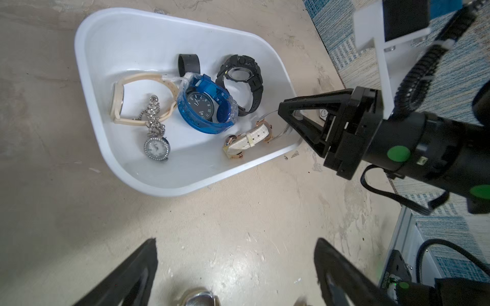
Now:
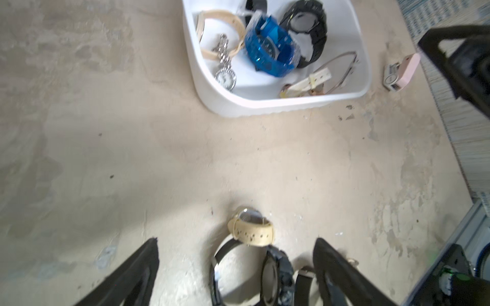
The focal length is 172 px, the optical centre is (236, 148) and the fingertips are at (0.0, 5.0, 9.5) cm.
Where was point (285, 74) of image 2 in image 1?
[225, 130]
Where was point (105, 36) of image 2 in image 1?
out of view
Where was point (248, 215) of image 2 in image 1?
[196, 300]
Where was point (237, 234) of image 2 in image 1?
out of view
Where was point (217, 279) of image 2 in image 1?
out of view
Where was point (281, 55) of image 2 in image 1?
[220, 110]
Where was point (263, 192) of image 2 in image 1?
[213, 263]
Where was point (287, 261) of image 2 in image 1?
out of view
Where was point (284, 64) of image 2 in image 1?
[222, 123]
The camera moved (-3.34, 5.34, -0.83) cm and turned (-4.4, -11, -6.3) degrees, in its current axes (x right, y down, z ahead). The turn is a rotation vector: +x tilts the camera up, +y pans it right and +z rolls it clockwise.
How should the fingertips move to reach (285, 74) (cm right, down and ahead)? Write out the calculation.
Match in image 1: (225, 130)
Lens distortion: small, but non-square pixels can throw off triangulation
Depth by eye ~ 22.6 cm
Right of the camera ~ 6.5 cm
Down from the camera ~ -9.2 cm
Offset = (right, down, depth) - fingertips = (6.5, -9.2, 22.6) - (0.0, 5.0, 9.5) = (6.5, -14.2, 13.1) cm
Between the fingers? no
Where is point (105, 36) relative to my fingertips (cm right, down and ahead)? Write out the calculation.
Match in image 1: out of view, so can't triangulate
Depth by eye ~ 17.6 cm
Right of the camera ~ -13.5 cm
Down from the camera ~ -10.8 cm
Offset = (right, down, depth) - fingertips = (-13.5, -10.8, 17.6) - (0.0, 5.0, 9.5) = (-13.5, -15.8, 8.1) cm
Between the fingers? no
